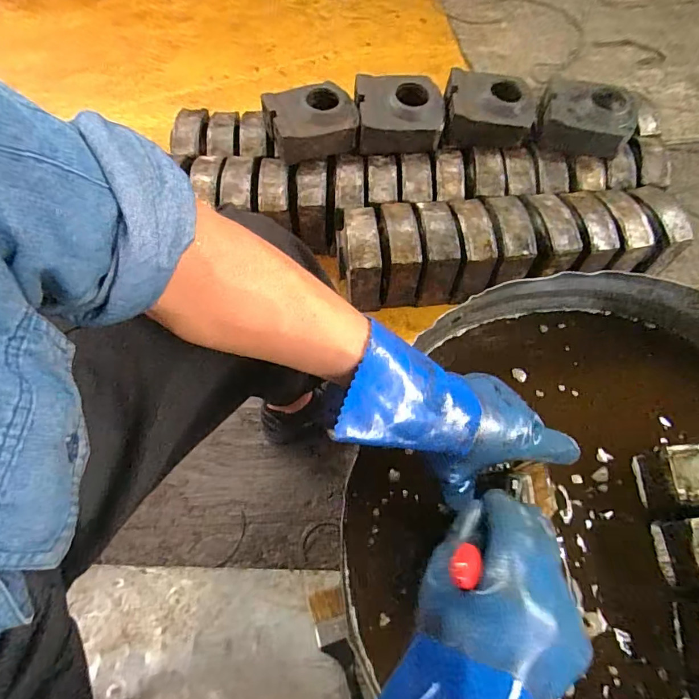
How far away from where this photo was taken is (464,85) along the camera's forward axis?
98.6 cm

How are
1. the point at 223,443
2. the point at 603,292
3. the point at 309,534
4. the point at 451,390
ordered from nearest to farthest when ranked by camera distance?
the point at 451,390
the point at 603,292
the point at 309,534
the point at 223,443

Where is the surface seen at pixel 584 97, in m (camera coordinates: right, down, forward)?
(0.509, -0.546, 0.965)

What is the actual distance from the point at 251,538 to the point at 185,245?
0.635 metres

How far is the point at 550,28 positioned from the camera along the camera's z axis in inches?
61.43

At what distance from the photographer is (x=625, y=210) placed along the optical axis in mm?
932

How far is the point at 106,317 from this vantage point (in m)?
0.291

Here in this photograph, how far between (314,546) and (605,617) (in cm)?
45.2

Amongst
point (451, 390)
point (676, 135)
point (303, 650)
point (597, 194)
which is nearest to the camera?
point (451, 390)

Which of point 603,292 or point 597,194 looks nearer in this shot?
point 603,292

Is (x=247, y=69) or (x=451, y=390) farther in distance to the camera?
(x=247, y=69)

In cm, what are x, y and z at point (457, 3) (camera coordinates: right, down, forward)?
(40.8, -131.1, 168.7)

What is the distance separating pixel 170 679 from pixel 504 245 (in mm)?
940

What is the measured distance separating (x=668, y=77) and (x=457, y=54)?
68.9cm

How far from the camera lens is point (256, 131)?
3.492 ft

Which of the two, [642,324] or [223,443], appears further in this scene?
[223,443]

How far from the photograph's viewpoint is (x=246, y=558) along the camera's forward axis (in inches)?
30.00

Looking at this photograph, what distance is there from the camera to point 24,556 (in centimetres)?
22.5

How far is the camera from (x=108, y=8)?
5.560 feet

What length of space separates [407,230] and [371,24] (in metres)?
1.209

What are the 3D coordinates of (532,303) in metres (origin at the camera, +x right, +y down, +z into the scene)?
(0.243, -0.062, 0.593)

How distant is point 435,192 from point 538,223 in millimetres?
226

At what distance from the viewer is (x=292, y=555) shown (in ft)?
2.497
